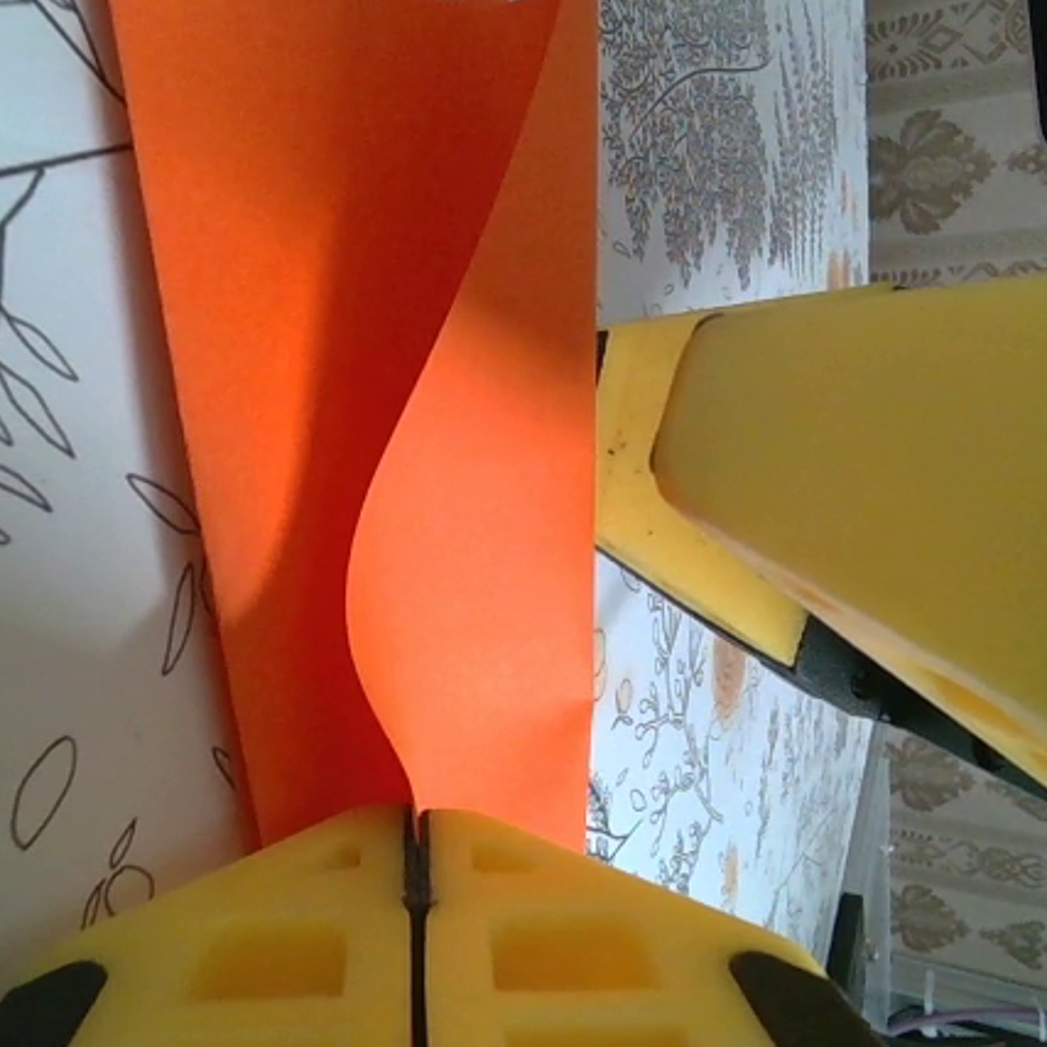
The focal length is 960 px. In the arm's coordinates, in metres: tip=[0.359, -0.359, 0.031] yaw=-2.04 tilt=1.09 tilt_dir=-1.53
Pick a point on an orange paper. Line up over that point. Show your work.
Orange paper: at (366, 148)
Where the gripper would land: (309, 831)
Gap right in the picture ~ 0.001 m
Gap up in the picture ~ 0.071 m
Picture right, in the arm's axes = (cos(yaw), sin(yaw)) = (cos(-2.04), sin(-2.04)) = (-0.452, -0.892)
Picture up, in the arm's axes = (-sin(yaw), cos(yaw)) = (0.892, -0.452)
Move = gap right * picture right + gap up * picture up = 0.001 * (-0.452, -0.892) + 0.071 * (0.892, -0.452) = (0.063, -0.033) m
Target = tip + move = (0.359, -0.359) + (0.063, -0.033) = (0.422, -0.392) m
Length of the move = sqrt(0.063**2 + (-0.033)**2) = 0.071 m
Lined up before the move (within 0.02 m)? 0.071 >= 0.02, so no
